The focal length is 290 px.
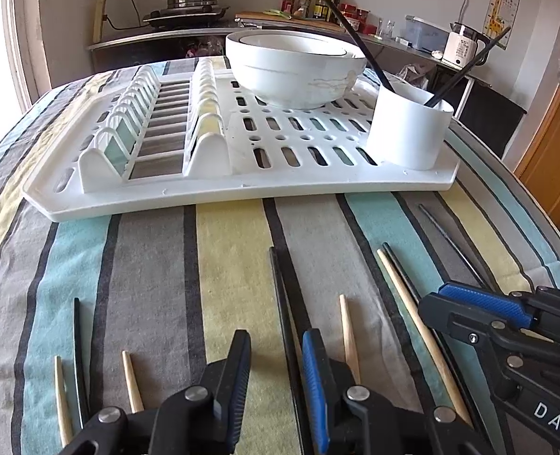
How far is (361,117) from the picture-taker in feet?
1.01

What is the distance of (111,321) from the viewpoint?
0.12m

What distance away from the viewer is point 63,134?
22.1 centimetres

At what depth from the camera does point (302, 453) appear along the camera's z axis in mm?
90

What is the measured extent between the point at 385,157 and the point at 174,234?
0.18 metres

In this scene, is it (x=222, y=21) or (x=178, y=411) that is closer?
(x=178, y=411)

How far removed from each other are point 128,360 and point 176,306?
0.120ft

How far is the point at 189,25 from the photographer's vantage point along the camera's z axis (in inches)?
36.58

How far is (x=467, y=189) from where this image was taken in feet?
0.83

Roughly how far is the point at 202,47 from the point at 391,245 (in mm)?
1252

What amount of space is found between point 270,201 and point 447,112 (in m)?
0.16

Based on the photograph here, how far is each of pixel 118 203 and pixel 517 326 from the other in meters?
0.24

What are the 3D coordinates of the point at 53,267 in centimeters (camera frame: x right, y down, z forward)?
(-13.8, 1.9, 13.6)

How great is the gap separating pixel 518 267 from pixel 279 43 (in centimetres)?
34.9

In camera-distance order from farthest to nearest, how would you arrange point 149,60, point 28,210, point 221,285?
point 149,60 > point 28,210 > point 221,285

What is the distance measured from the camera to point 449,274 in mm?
167

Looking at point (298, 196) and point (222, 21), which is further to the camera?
point (222, 21)

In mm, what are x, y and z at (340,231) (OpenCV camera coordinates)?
(38, 2, 180)

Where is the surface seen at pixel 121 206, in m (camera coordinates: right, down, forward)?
(-0.097, -0.015, 0.159)

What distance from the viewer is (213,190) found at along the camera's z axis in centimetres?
17.3

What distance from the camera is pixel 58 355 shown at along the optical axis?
0.332 ft

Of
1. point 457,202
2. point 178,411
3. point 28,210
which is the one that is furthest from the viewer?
point 457,202

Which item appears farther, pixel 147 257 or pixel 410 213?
pixel 410 213
